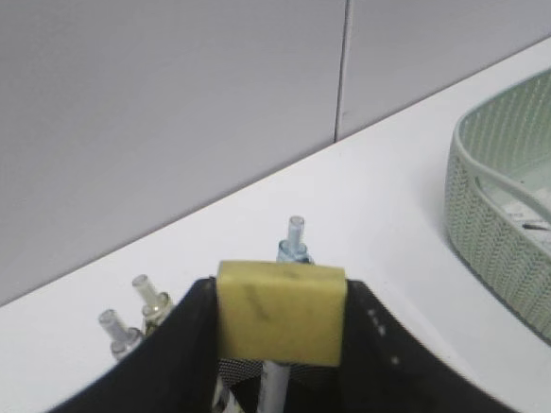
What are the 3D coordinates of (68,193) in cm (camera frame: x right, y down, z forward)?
(-12.2, -0.8, 27.3)

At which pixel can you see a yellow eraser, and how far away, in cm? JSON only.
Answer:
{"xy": [281, 313], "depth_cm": 11.1}

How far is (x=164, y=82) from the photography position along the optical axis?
0.260 metres

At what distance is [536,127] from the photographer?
12.70 inches

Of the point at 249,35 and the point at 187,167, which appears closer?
the point at 249,35

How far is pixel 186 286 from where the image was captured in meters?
0.300

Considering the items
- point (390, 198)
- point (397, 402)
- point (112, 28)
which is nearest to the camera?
point (397, 402)

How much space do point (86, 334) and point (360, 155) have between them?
0.767 ft

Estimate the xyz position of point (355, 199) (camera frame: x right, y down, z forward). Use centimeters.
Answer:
(5.9, -0.5, 34.2)

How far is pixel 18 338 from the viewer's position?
0.924ft

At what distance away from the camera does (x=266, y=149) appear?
0.346 metres

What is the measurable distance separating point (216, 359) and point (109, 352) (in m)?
0.188

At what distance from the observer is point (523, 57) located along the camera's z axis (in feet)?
1.497

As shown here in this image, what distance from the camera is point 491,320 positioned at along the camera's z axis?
278mm

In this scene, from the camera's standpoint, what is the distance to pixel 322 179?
14.07 inches

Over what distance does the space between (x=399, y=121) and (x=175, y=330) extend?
0.342 meters

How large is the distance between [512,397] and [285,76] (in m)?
0.229

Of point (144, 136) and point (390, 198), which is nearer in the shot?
point (144, 136)
